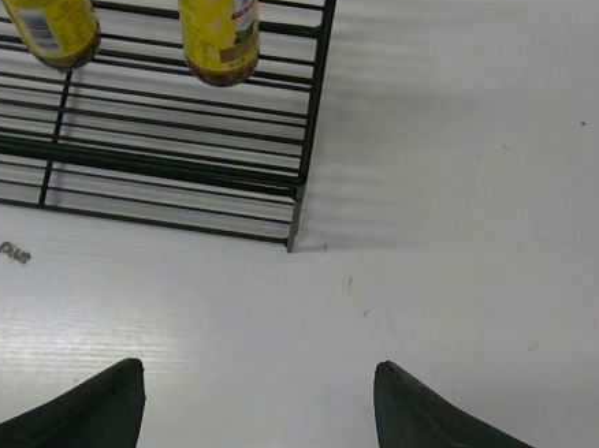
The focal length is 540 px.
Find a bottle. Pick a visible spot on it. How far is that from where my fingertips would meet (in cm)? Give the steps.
Where the fingertips would meet: at (256, 372), depth: about 14.9 cm
Bottle: at (218, 7), depth: about 26.2 cm
Forward = object depth - fingertip depth = 26.2 - 14.9 = 11.3 cm
Right of the fingertips: about -2.3 cm
Down from the fingertips: about -16.5 cm
Total distance = sqrt(forward^2 + right^2 + down^2) = sqrt(11.3^2 + (-2.3)^2 + (-16.5)^2) = 20.1 cm
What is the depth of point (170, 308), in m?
0.45
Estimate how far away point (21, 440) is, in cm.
8.7
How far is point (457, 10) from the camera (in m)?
0.49
